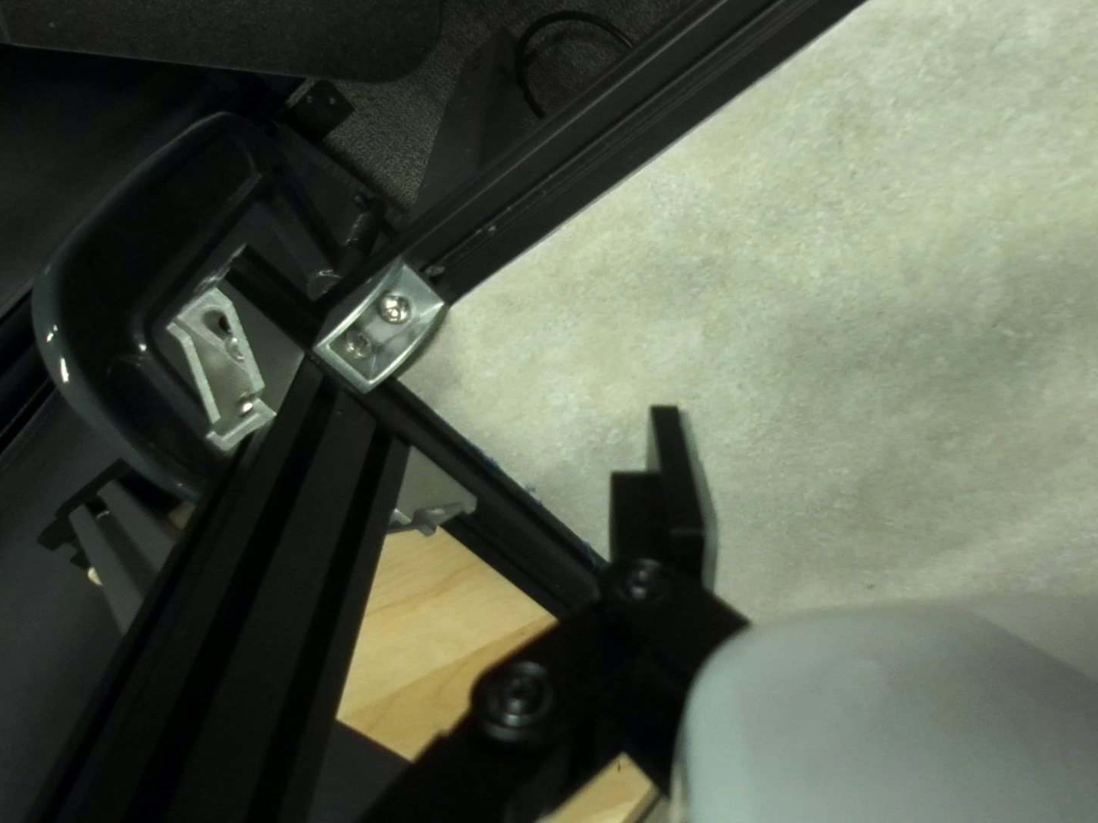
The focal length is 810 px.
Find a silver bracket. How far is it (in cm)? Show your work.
Position in the image: (381, 324)
Edges: (334, 368), (425, 282)
Apparent size = √((425 − 334)² + (368 − 282)²) = 125 px
True size ≈ 3.4 cm
Depth = focal length × true size ÷ apparent size = 810 × 3.4 ÷ 125 = 22.0 cm
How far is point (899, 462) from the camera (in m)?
0.269
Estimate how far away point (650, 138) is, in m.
0.203
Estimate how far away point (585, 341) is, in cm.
23.9
